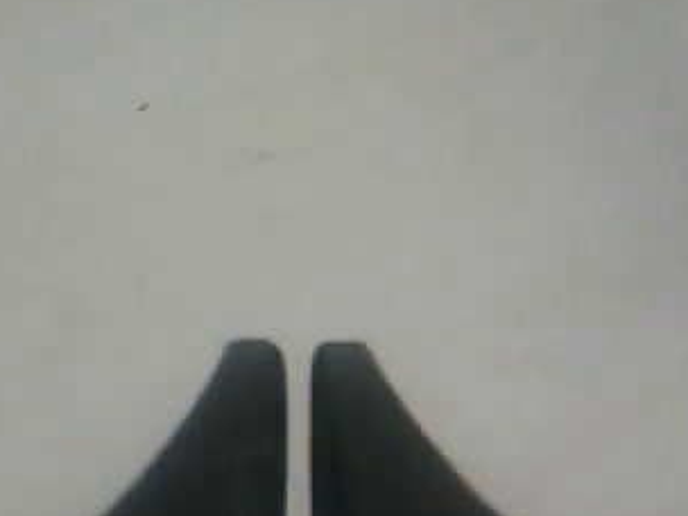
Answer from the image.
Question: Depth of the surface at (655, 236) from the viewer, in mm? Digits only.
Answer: 250

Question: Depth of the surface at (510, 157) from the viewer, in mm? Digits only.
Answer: 246

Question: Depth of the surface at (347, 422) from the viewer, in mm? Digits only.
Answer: 98

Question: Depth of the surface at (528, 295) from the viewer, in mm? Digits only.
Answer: 244

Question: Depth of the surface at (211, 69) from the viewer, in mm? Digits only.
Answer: 235

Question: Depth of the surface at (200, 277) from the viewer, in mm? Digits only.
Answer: 232

